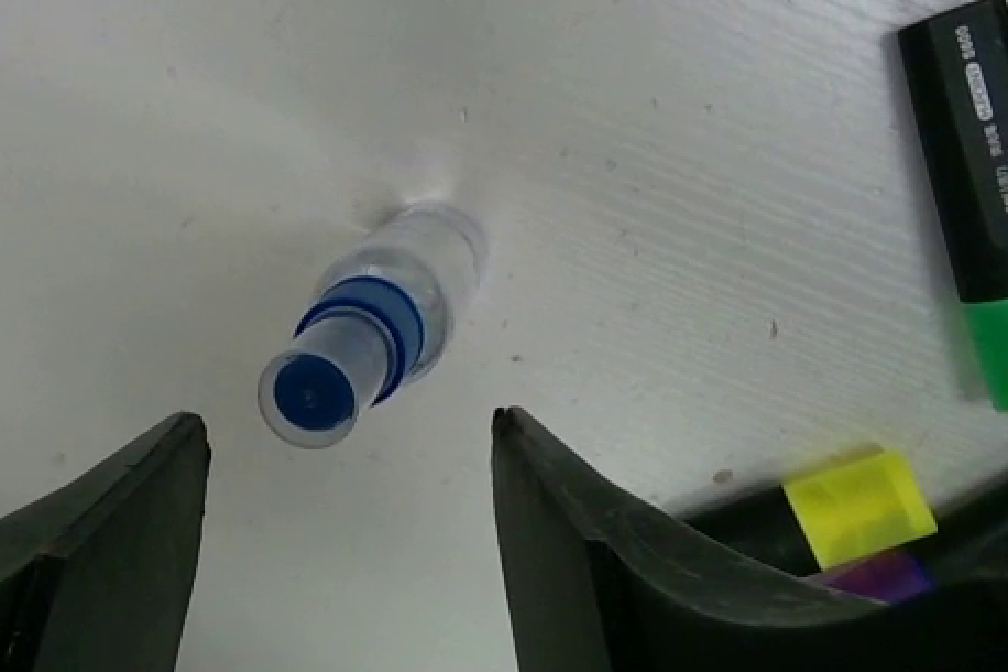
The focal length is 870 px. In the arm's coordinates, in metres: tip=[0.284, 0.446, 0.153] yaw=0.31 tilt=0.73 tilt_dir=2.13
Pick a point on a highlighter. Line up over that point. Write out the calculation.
Highlighter: pixel (1006, 221)
Going straight down, the gripper lands at: (348, 429)
Offset right in the picture: about 0.142 m
Offset up in the picture: about 0.029 m
Picture right, in the arm's axes = (cos(yaw), sin(yaw)) = (cos(0.31), sin(0.31)) = (0.952, 0.305)
Picture up, in the arm's axes = (-sin(yaw), cos(yaw)) = (-0.305, 0.952)
Move = offset right * picture right + offset up * picture up = 0.142 * (0.952, 0.305) + 0.029 * (-0.305, 0.952) = (0.126, 0.071) m
Target = tip + move = (0.284, 0.446) + (0.126, 0.071) = (0.410, 0.517) m
Length of the move = sqrt(0.126^2 + 0.071^2) = 0.145 m
Already lined up (within 0.02 m)? 0.145 >= 0.02, so no
